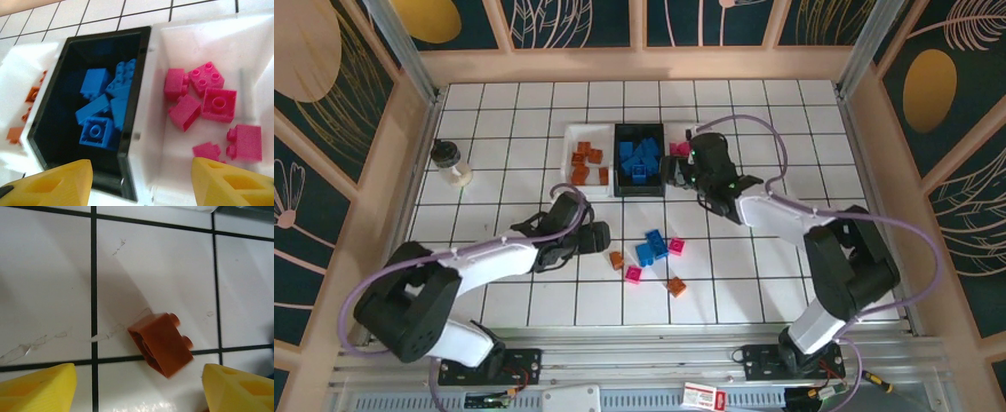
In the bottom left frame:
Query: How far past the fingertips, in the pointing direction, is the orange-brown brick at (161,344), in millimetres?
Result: About 5 mm, forward only.
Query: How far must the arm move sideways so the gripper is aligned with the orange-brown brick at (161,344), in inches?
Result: 0.5 in right or so.
